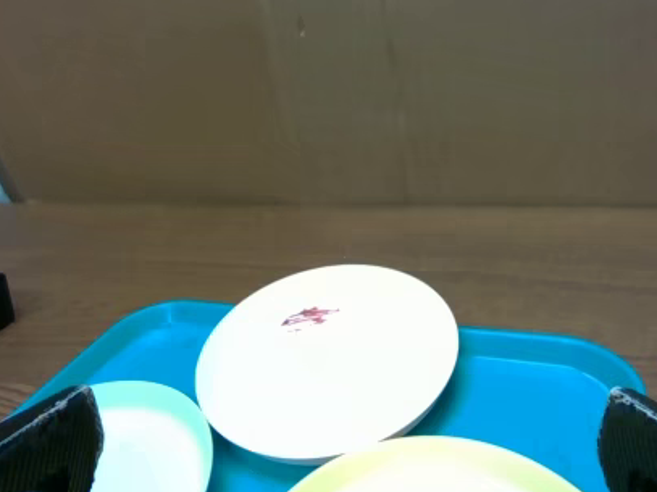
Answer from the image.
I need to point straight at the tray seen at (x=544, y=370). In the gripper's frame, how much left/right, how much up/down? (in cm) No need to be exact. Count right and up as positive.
+13, -17
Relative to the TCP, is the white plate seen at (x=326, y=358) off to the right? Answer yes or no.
no
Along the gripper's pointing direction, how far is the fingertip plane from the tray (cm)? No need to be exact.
21
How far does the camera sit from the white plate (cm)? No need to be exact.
40
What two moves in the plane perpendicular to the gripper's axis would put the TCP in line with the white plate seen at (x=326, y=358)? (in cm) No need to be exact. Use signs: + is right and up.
-2, -19
